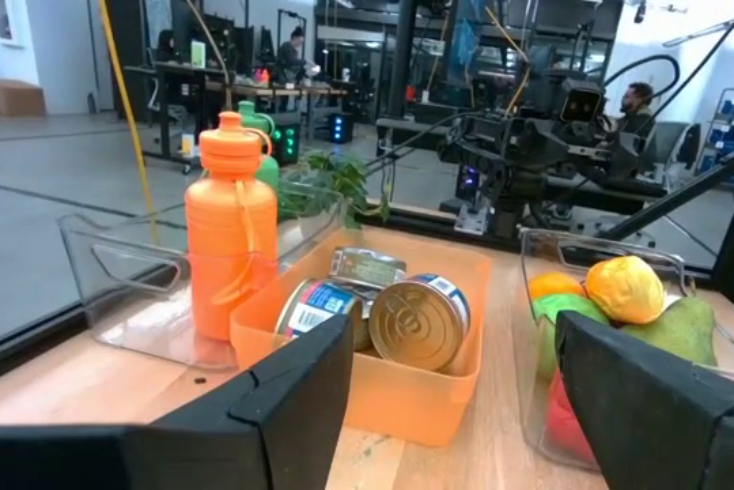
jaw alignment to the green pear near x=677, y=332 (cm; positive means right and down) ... 20.1, 12.5
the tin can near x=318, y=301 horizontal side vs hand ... left
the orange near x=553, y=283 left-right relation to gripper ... right
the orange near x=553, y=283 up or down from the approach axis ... down
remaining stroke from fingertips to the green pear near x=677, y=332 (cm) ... 20.9
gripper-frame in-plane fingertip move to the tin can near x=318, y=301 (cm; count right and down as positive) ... -8.1, 9.4
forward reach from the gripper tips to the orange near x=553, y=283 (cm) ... 31.6
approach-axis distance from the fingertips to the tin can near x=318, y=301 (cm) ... 20.1
